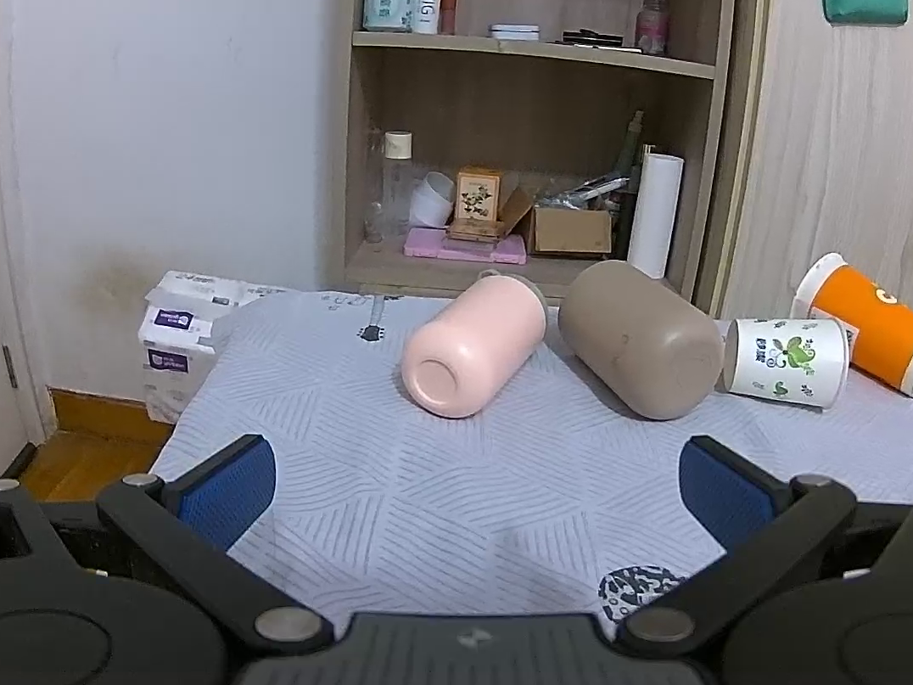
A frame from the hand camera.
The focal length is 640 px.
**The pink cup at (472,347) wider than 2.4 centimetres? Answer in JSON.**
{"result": true}

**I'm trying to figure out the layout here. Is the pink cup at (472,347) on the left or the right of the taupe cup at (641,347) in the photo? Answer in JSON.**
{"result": "left"}

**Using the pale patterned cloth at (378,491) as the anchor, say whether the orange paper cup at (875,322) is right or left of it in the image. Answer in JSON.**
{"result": "right"}

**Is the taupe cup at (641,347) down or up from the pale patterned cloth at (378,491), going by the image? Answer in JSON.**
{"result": "up"}

